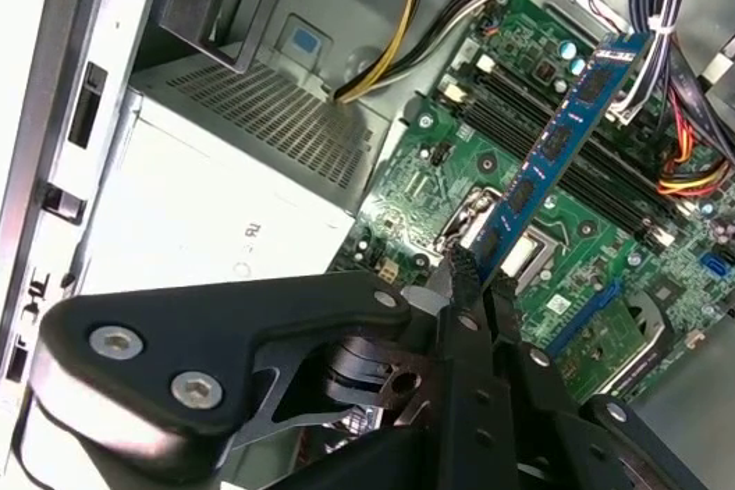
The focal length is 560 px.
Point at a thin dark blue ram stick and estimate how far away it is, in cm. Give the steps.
Location: (610, 63)
Opposite edges: (479, 270), (629, 35)
Size in the image = √((629 - 479)² + (270 - 35)²) = 279 px
Physical size ≈ 7.5 cm
Depth = focal length · physical size / size in the image = 560 · 7.5 / 279 = 15.1 cm
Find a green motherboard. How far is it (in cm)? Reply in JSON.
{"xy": [678, 267], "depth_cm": 35.2}
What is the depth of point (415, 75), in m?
0.30
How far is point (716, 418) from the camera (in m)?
0.34
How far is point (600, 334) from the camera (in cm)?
34.0
